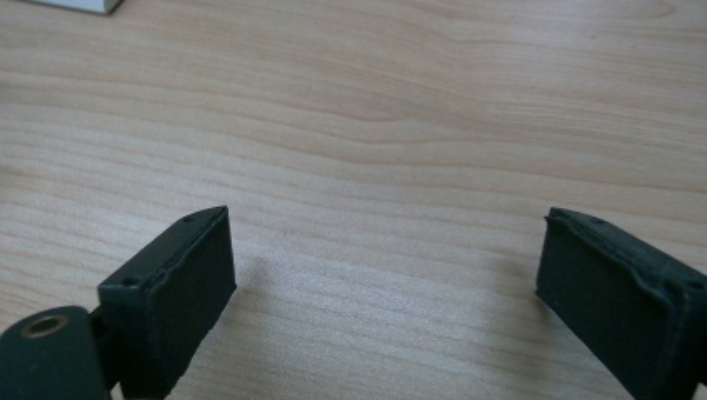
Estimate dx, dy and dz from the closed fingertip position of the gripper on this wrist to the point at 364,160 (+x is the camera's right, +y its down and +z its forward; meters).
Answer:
(-0.005, -0.022, 0.011)

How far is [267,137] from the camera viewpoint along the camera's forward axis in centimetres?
12.8

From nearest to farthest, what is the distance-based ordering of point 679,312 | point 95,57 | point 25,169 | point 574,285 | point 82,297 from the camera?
point 679,312, point 574,285, point 82,297, point 25,169, point 95,57

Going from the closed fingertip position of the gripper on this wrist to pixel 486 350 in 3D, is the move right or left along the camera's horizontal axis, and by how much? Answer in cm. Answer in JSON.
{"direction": "right", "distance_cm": 2.7}

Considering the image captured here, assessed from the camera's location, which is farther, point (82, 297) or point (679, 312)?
point (82, 297)

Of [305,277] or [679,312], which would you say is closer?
[679,312]

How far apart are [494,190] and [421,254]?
0.110ft

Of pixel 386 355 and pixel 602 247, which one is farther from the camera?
pixel 386 355

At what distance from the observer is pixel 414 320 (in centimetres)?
9.9

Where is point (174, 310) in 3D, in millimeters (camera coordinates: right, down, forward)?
(-32, 20, 64)

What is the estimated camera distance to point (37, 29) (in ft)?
0.509

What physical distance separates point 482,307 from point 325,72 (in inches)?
4.02

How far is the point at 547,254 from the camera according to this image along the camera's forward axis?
8.4 centimetres

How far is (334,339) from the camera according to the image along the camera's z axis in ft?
0.320

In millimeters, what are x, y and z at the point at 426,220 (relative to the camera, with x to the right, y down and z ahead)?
(23, 6, 113)

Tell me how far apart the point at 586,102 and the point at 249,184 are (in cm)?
12.6

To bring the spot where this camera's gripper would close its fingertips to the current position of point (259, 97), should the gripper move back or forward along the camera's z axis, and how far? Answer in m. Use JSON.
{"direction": "forward", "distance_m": 0.025}

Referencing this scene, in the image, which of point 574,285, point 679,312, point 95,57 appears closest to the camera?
point 679,312

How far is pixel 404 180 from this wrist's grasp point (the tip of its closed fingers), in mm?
19

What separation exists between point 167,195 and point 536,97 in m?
0.136

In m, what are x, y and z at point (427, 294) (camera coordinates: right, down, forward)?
(0.022, 0.026, 0.103)

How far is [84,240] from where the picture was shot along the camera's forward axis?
0.111 metres

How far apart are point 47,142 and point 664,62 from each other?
9.26 inches

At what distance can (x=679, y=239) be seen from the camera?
109 millimetres

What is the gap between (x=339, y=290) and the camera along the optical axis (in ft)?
0.340

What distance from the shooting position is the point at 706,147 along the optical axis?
12.4cm

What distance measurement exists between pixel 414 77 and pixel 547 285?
0.090m
